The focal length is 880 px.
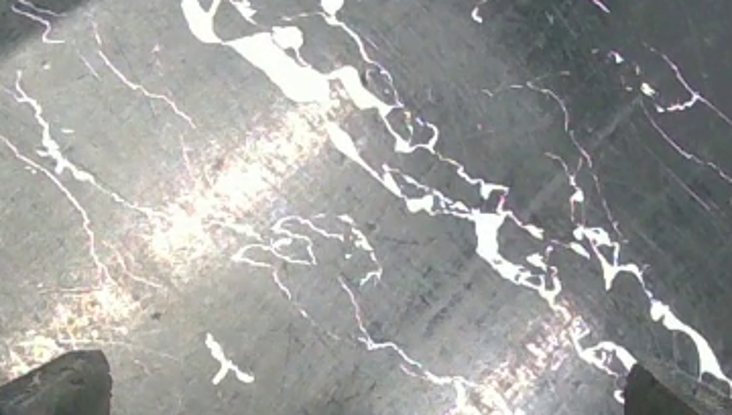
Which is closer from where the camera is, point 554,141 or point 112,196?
point 112,196

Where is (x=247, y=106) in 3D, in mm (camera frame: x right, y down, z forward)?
(-32, -27, 242)

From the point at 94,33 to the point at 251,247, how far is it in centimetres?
7.1

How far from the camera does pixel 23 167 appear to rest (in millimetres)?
223

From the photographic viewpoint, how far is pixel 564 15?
0.275 meters

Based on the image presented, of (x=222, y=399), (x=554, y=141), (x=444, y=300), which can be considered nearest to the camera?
(x=222, y=399)

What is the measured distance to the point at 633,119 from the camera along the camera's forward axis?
0.270m

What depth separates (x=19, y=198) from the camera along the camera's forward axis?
221mm

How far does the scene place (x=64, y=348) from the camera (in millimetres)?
213

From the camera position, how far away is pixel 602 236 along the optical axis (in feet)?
0.841

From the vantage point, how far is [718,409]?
0.113 metres

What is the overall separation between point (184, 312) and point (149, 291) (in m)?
0.010

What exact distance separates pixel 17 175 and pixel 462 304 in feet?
0.395

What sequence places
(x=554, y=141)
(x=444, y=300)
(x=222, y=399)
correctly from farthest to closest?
(x=554, y=141) > (x=444, y=300) > (x=222, y=399)

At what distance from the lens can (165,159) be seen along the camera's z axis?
0.232m

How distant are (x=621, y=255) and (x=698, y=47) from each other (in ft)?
0.253

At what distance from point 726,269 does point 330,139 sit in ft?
0.413

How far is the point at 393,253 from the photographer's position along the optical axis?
240mm

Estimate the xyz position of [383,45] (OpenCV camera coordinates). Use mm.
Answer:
(5, -46, 257)

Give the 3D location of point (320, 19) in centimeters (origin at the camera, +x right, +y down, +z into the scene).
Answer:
(-1.3, -5.3, 25.4)

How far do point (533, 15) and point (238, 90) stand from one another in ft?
0.309

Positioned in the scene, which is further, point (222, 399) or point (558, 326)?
point (558, 326)

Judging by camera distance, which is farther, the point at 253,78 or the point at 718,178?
the point at 718,178
